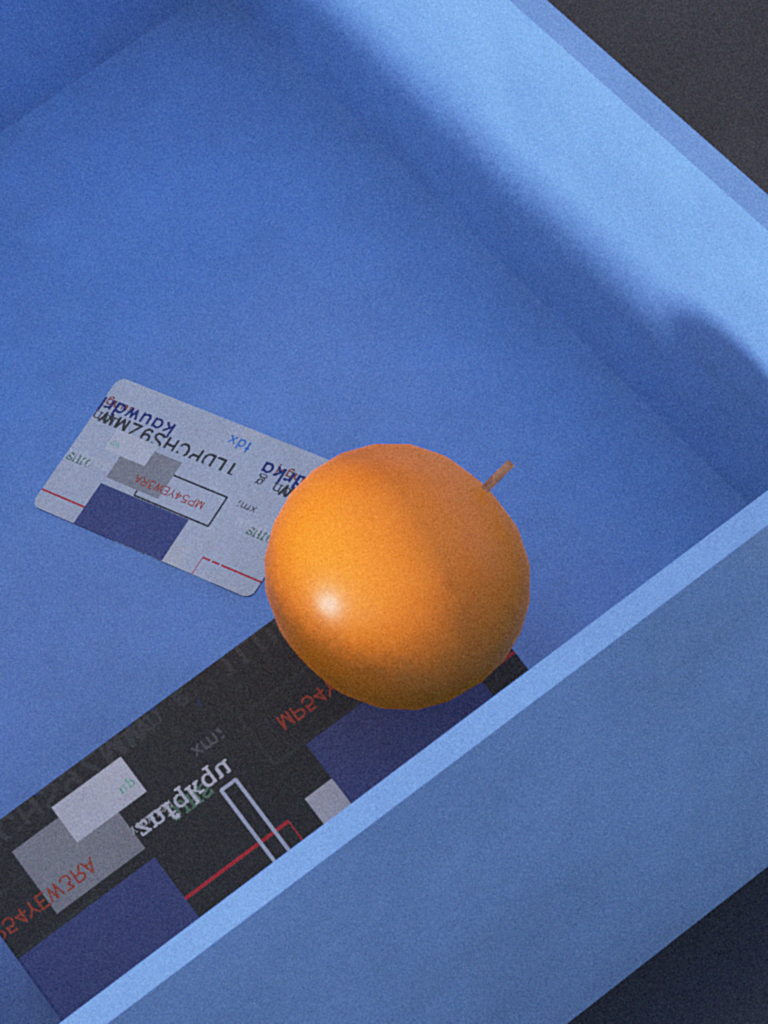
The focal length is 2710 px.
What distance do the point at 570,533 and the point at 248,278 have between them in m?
0.154

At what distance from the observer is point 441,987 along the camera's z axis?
68.8 centimetres

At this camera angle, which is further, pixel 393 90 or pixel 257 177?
pixel 257 177

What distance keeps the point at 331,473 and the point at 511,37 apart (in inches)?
5.27

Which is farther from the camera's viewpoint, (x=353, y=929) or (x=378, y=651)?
(x=378, y=651)

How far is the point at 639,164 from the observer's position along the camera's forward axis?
0.719 m

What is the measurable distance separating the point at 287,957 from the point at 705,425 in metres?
0.256

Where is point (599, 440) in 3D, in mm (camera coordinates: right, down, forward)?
(67, -22, 847)

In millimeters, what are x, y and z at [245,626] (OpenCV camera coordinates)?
(-43, 35, 838)

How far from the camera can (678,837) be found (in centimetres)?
71.5

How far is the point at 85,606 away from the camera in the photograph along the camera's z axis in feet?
2.800

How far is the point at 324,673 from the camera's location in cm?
71.0

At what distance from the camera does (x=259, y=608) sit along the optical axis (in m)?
0.840

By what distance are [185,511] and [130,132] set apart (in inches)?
6.39

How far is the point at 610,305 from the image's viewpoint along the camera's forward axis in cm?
81.9

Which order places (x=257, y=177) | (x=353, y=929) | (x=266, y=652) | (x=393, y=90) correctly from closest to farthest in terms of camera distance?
(x=353, y=929), (x=266, y=652), (x=393, y=90), (x=257, y=177)

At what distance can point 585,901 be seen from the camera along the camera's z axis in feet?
2.317

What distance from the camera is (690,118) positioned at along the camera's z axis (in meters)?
0.910

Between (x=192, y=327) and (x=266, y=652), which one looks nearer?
(x=266, y=652)

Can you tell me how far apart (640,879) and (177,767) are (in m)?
0.131

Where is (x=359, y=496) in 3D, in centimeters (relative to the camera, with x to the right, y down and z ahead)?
(-0.6, -0.4, 69.8)

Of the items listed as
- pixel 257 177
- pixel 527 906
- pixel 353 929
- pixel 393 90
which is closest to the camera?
pixel 353 929

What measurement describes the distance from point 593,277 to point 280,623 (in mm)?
169
